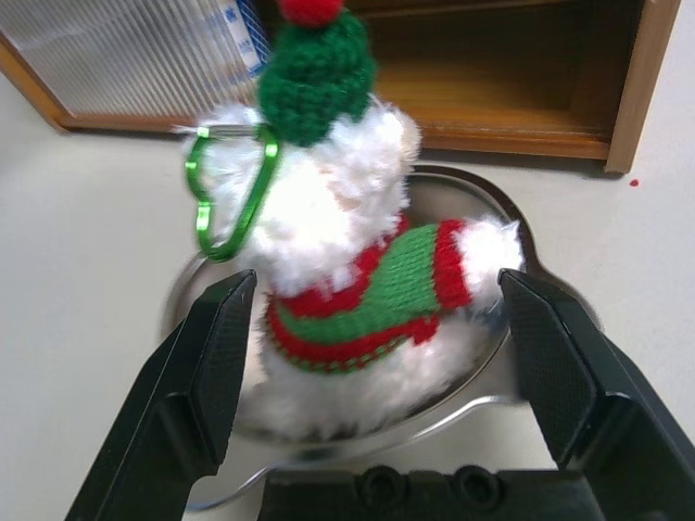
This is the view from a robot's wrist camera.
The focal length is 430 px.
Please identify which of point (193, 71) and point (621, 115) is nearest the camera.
Of point (193, 71) and point (621, 115), the camera is closer to point (621, 115).

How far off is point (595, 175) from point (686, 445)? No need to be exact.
In the real scene, point (686, 445) and point (595, 175) are separated by 0.19 m, point to point.

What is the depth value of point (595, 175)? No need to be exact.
Point (595, 175) is at a depth of 0.22 m.

